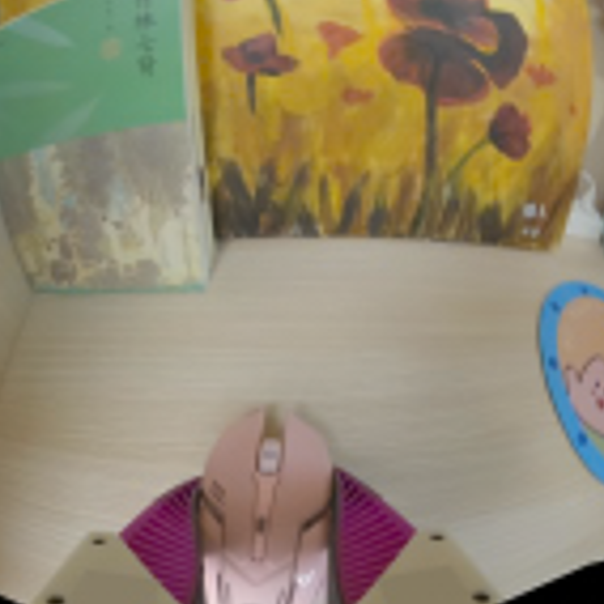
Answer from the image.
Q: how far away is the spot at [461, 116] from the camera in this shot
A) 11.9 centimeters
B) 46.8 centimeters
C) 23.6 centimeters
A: C
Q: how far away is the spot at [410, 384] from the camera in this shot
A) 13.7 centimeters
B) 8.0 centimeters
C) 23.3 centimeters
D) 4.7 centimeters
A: C
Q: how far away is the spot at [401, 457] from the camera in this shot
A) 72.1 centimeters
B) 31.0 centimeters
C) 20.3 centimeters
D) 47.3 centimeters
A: C
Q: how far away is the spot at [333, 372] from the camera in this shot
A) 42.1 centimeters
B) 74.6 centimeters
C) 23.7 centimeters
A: C
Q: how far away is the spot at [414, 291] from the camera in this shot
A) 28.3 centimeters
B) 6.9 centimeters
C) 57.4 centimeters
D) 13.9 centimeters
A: A
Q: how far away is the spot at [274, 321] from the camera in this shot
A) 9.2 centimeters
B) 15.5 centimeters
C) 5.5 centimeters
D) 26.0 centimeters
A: D
